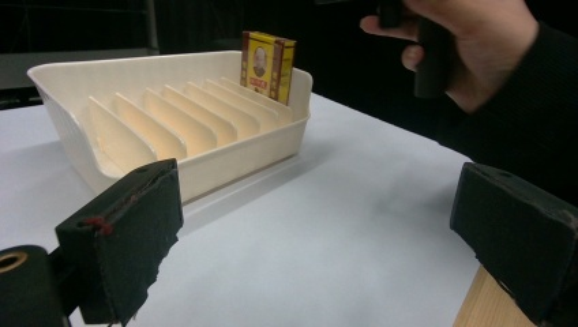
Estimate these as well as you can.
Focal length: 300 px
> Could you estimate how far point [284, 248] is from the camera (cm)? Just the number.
23.4
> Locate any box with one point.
[269, 61]
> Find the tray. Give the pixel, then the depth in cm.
[206, 160], 24.4 cm
